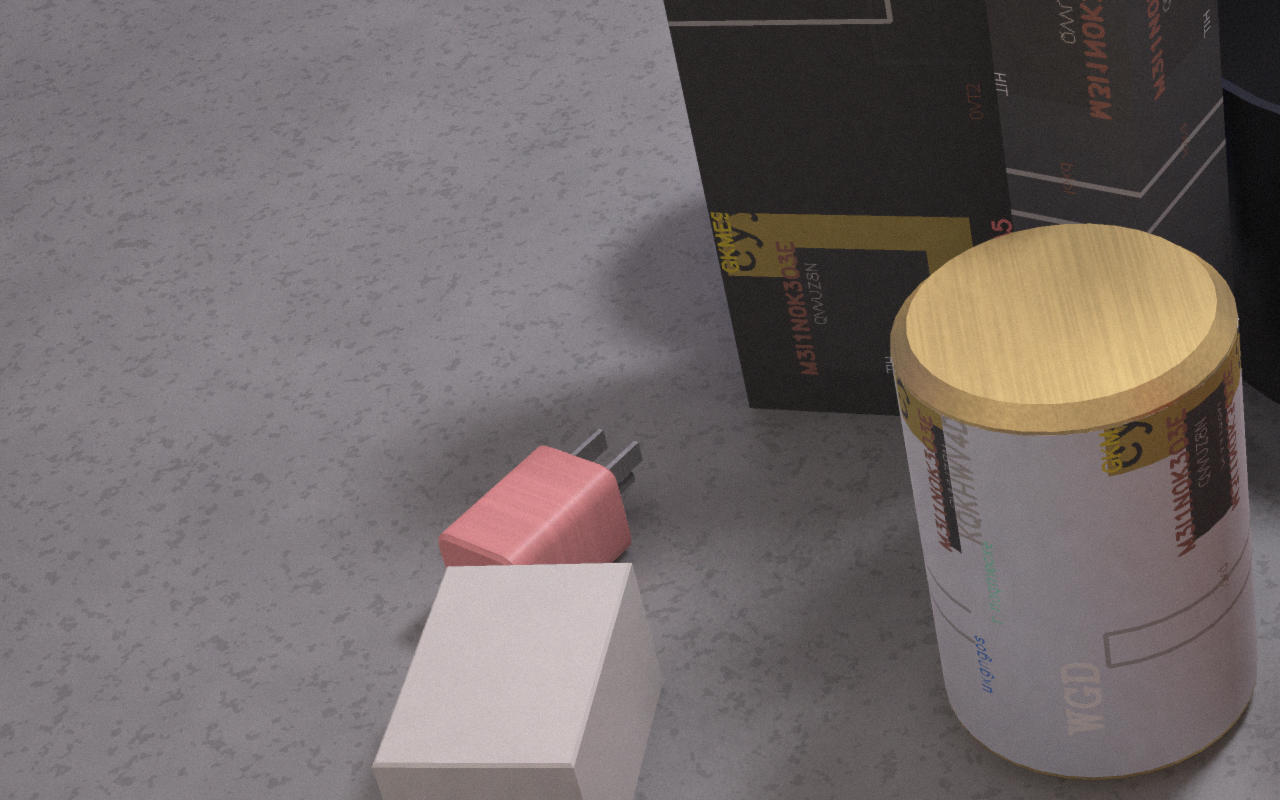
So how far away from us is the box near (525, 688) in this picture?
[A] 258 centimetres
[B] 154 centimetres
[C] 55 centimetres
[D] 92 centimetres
C
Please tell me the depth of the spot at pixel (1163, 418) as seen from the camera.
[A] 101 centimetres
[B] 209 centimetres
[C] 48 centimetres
C
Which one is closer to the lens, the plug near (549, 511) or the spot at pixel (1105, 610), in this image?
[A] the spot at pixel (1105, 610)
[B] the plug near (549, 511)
A
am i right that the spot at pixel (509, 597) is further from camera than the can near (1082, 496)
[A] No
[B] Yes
B
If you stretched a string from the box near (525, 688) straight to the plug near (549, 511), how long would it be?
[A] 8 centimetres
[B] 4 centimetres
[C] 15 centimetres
A
